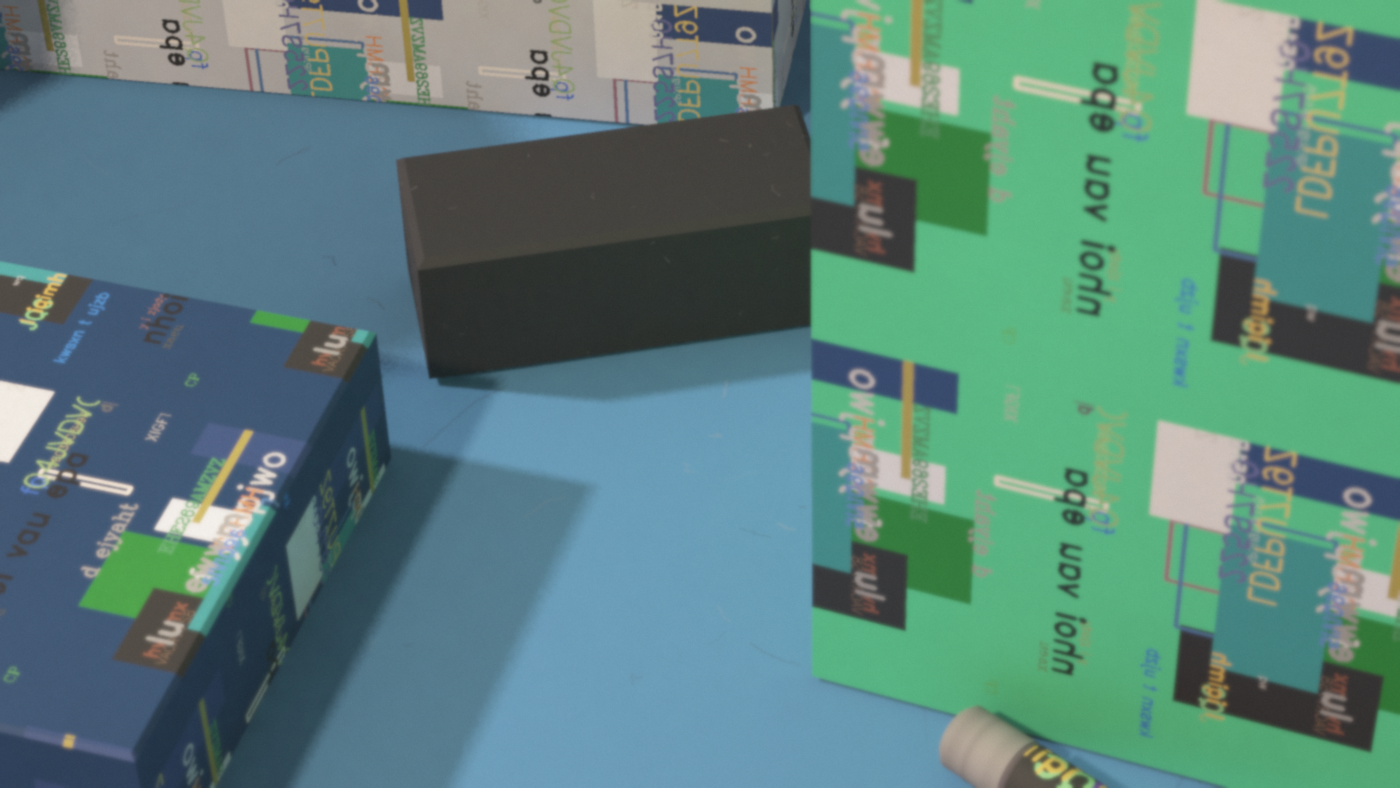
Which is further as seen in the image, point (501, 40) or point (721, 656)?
point (501, 40)

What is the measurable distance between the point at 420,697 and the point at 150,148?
13.8cm

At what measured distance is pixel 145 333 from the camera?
49.8 cm

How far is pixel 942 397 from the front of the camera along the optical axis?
43.5 centimetres

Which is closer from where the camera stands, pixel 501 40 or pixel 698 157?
pixel 698 157

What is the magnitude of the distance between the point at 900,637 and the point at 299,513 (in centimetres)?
8.7

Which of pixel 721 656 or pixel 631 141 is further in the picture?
pixel 631 141

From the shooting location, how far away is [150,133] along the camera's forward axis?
57.7cm

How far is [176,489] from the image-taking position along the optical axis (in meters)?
0.473

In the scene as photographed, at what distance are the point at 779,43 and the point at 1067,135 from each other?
0.174m

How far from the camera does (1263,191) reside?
1.293ft

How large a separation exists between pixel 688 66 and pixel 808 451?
0.082 metres

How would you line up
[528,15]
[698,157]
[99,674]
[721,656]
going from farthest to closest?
[528,15] > [698,157] > [721,656] > [99,674]

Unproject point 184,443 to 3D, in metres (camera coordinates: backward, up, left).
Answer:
(-0.480, -0.007, 0.073)

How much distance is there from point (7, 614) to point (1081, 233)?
15.6 centimetres

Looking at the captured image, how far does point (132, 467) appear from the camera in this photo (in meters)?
0.477

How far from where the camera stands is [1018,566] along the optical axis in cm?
45.0

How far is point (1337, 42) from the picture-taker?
14.83 inches

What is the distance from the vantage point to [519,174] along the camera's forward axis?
527 millimetres

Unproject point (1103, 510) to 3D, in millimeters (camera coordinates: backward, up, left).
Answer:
(-437, -15, -52)

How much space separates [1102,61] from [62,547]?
0.165 m

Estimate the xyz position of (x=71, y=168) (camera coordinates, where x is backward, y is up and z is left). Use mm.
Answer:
(-571, 38, 106)

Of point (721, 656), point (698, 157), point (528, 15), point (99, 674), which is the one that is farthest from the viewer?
point (528, 15)
